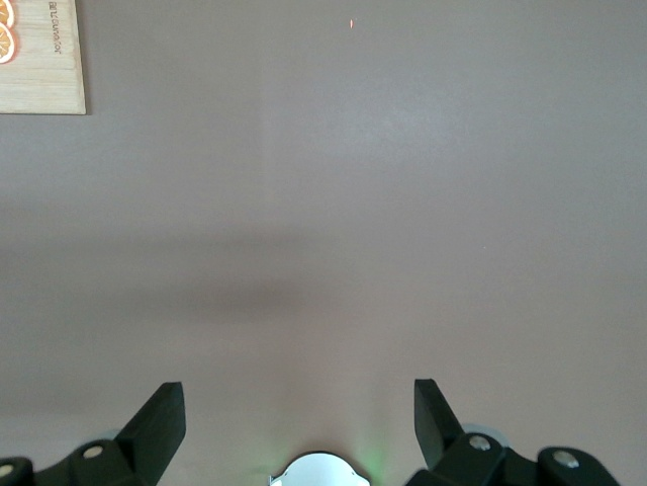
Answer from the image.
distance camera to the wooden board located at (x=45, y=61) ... 58.8 cm
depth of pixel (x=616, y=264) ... 66.5 cm
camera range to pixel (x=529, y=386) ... 70.8 cm
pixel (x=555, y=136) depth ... 62.3 cm
